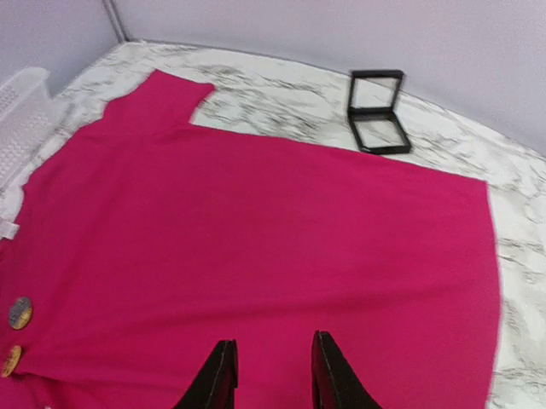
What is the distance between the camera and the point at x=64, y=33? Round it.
53 cm
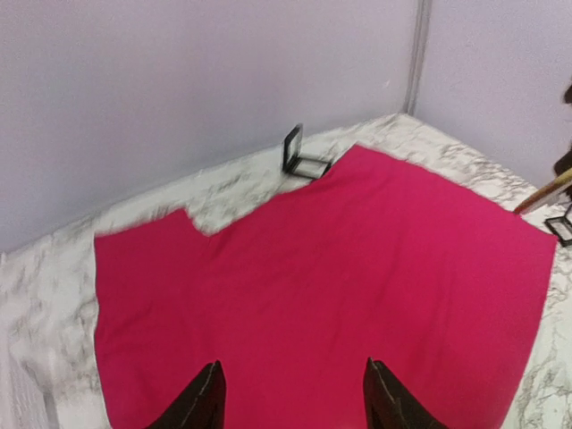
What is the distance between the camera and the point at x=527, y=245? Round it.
40 cm
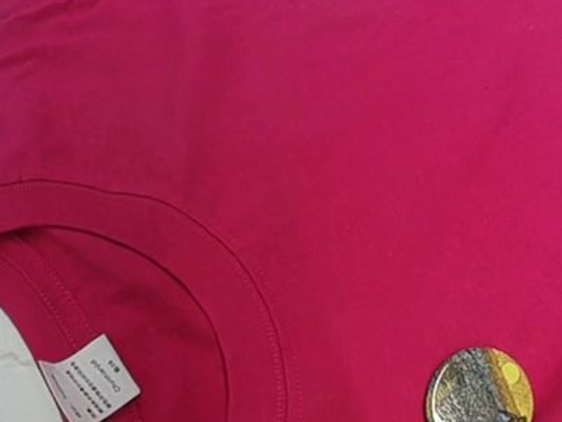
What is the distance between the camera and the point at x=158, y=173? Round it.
19 cm
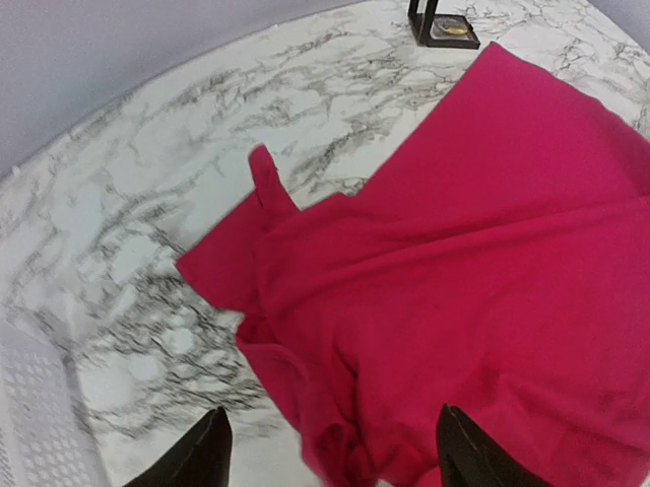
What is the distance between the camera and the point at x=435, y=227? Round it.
26 cm
